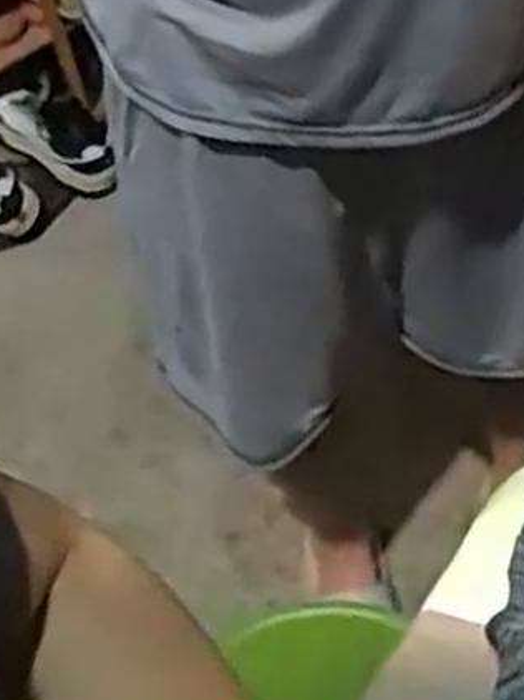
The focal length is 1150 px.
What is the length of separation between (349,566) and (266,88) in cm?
80.1

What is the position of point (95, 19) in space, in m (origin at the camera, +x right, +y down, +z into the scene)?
(-0.119, -0.234, 0.808)

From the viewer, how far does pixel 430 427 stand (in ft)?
5.198

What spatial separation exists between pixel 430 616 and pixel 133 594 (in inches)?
7.31

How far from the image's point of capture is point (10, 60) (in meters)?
2.037

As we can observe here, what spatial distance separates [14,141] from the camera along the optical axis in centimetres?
212.2

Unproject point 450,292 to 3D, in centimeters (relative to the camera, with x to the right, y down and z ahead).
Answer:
(17.4, -5.3, 106.1)

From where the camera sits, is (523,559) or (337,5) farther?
(337,5)

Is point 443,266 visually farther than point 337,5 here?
Yes

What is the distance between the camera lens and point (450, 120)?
30.36 inches

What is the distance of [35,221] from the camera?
6.914 feet

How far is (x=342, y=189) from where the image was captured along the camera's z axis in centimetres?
81.4

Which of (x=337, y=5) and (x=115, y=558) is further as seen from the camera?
(x=337, y=5)

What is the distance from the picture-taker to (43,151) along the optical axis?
212.2 cm

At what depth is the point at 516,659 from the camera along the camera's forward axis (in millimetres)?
485

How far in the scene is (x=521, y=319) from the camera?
1054 mm

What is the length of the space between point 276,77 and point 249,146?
66mm

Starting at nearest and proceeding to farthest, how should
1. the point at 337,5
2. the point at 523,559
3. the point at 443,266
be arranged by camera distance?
1. the point at 523,559
2. the point at 337,5
3. the point at 443,266

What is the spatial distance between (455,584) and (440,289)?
0.522 m

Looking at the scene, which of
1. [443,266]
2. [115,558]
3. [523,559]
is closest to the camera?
[115,558]

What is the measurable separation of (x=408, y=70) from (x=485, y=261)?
0.324 meters

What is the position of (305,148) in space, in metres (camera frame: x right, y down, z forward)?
(0.030, -0.139, 0.789)

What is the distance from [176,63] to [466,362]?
0.473m
